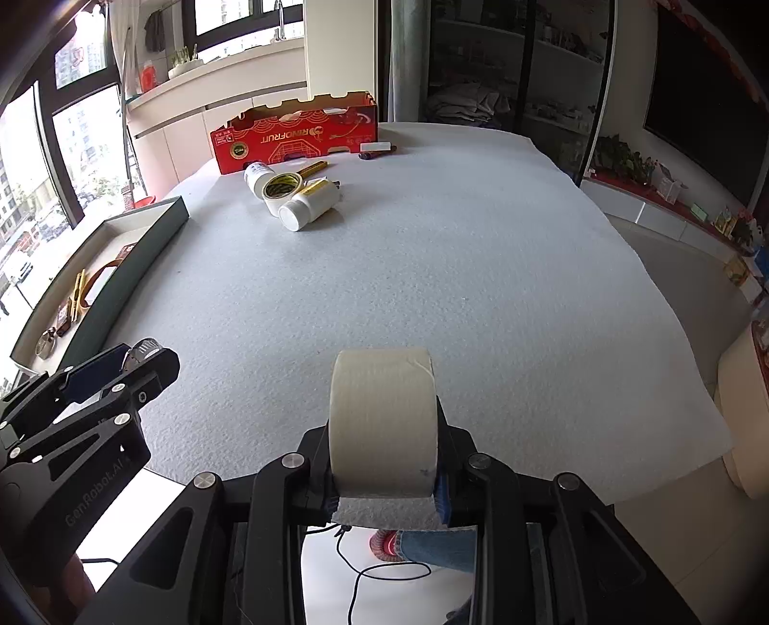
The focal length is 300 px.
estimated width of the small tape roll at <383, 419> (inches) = 1.1
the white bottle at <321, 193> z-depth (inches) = 10.9
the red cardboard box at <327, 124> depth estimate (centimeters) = 39.4
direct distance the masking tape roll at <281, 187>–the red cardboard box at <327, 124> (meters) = 0.189
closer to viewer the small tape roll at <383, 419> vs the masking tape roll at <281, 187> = small tape roll
